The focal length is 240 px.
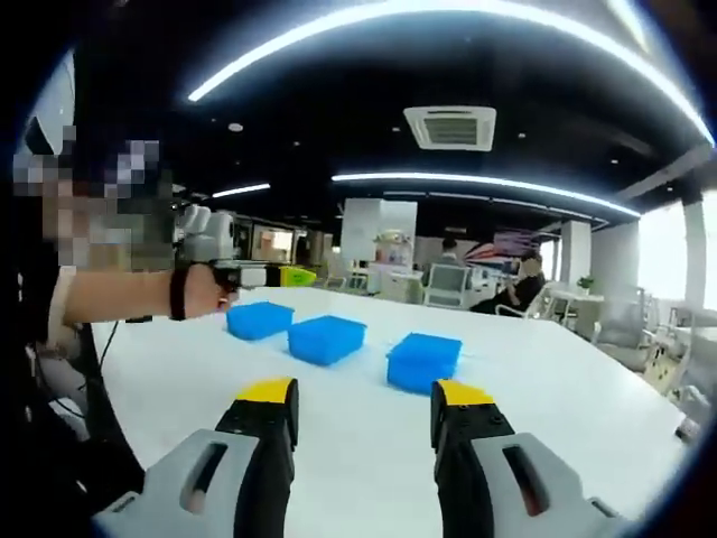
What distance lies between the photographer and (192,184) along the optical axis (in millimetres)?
4022

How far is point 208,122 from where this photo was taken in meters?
2.258

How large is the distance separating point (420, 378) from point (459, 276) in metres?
2.492

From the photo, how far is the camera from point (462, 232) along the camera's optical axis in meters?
4.675

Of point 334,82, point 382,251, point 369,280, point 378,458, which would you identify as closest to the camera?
point 378,458

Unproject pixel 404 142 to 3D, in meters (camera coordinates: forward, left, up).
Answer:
(2.790, -0.541, 1.701)

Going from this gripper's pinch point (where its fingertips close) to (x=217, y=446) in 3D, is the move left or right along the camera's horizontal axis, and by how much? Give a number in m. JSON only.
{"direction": "left", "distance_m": 0.055}

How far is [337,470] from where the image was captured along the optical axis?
0.579ft

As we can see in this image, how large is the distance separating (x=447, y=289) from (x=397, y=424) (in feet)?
8.471

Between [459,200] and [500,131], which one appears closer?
[500,131]

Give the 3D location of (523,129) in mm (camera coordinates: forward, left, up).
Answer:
(1831, -1778, 1575)

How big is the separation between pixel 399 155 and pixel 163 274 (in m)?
3.470

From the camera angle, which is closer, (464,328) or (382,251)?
(464,328)

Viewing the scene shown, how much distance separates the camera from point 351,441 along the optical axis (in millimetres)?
227

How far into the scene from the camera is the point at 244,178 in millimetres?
4202

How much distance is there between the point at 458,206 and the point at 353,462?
5.223 m

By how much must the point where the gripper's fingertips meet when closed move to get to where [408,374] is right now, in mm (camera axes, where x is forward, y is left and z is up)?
(237, -62, -120)

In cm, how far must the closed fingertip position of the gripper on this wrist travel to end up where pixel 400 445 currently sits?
18.3

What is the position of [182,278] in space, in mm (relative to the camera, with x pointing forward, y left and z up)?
(236, 233, -10)

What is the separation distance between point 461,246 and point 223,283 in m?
4.956

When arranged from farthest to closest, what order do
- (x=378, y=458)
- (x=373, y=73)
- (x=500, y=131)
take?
(x=500, y=131)
(x=373, y=73)
(x=378, y=458)

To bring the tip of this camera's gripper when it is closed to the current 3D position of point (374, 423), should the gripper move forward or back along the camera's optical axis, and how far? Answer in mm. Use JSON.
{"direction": "forward", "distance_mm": 140}

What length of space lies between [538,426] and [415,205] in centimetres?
438.4

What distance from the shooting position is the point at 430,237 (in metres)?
4.753

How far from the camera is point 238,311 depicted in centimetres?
56.2

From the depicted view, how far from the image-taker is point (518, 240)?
2.739 m

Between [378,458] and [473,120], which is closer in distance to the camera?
[378,458]
